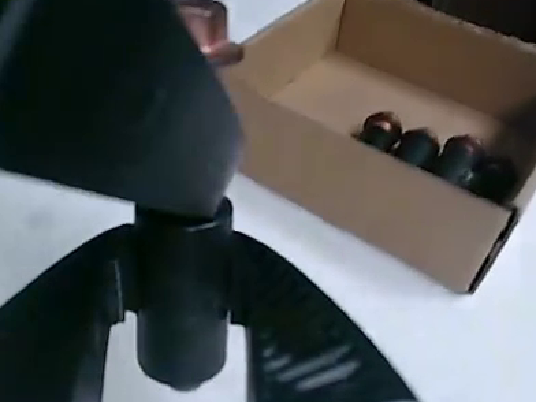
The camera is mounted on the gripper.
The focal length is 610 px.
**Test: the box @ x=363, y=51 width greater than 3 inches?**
Yes

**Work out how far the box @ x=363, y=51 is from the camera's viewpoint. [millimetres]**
Approx. 423 millimetres

